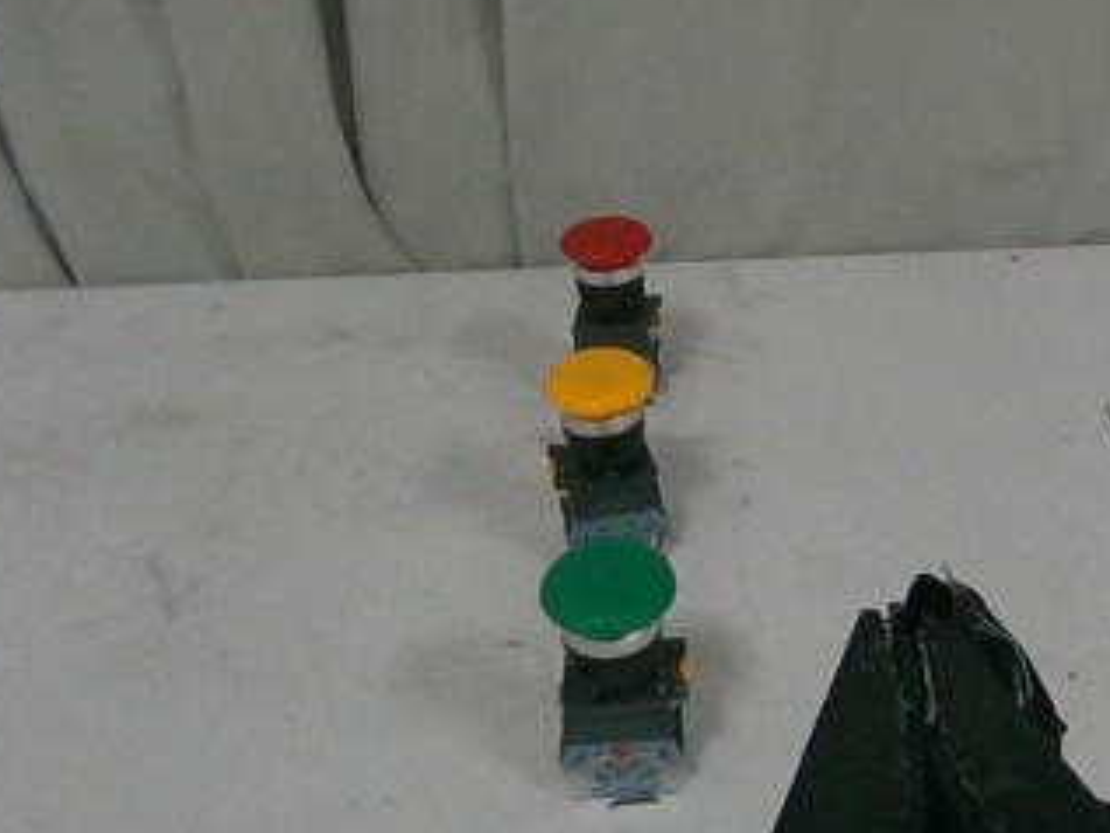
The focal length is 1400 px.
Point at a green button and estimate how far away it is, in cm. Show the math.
Pixel: (604, 589)
Edge pixels: (540, 589), (674, 589)
Size in pixels = 674 - 540 = 134 px
True size ~ 3.8 cm
Distance = focal length * true size / size in pixels = 1400 * 3.8 / 134 = 39.7 cm
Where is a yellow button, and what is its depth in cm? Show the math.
Pixel: (604, 379)
Edge pixels: (547, 383), (653, 383)
Size in pixels = 653 - 547 = 106 px
True size ~ 3.7 cm
Distance = focal length * true size / size in pixels = 1400 * 3.7 / 106 = 48.9 cm
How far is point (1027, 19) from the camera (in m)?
0.639
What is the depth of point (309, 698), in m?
0.465
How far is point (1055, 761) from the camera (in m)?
0.081
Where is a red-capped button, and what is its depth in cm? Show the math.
Pixel: (611, 239)
Edge pixels: (562, 243), (649, 243)
Size in pixels = 649 - 562 = 87 px
True size ~ 3.6 cm
Distance = focal length * true size / size in pixels = 1400 * 3.6 / 87 = 57.9 cm
